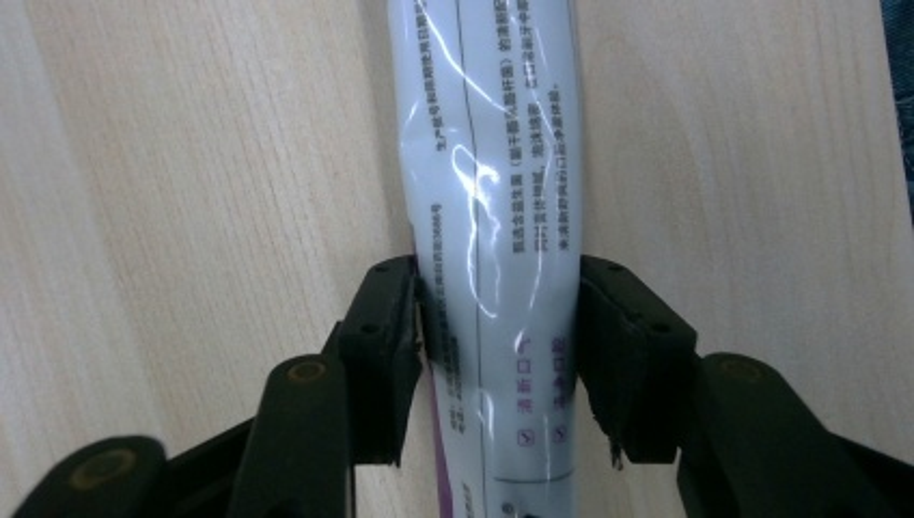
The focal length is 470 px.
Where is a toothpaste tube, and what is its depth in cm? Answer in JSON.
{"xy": [483, 52], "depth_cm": 7.5}
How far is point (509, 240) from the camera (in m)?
0.078
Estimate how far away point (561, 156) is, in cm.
7.7
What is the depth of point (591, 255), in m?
0.111
